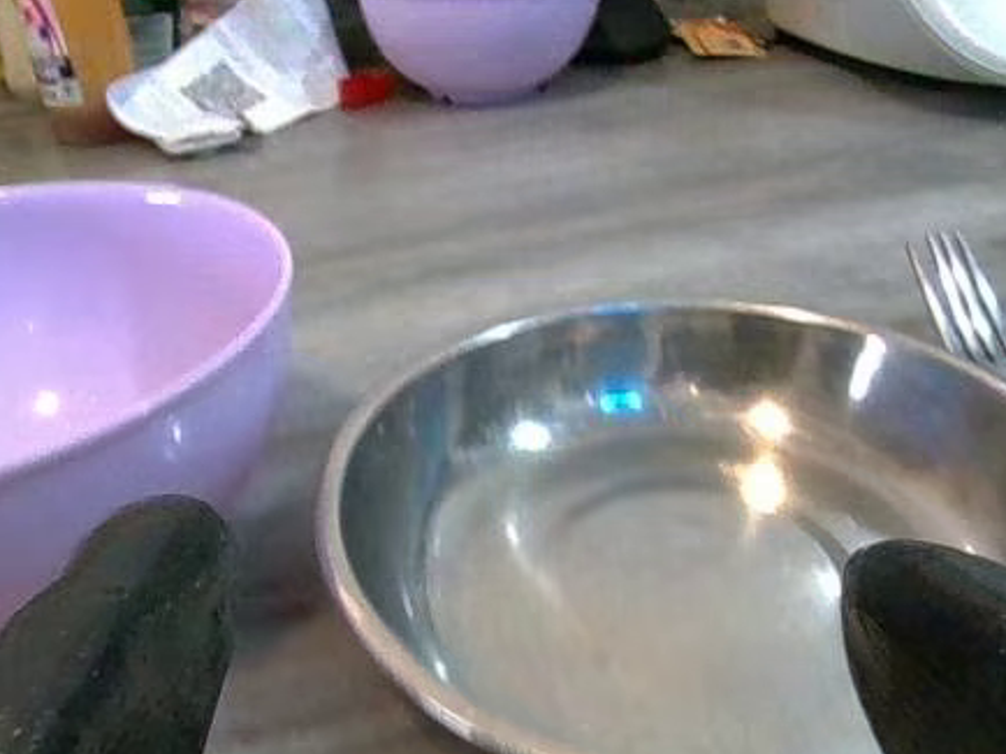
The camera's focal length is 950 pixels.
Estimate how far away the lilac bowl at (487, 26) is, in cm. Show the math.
Real span ≈ 11.8 cm
Endpoints: (372, 32), (592, 22)
Span in the image = √((592 − 372)² + (32 − 22)²) = 220 px
Distance = focal length × real span ÷ span in the image = 950 × 11.8 ÷ 220 = 51.0 cm
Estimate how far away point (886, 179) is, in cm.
40.4
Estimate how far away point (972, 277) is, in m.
0.29
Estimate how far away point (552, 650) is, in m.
0.19
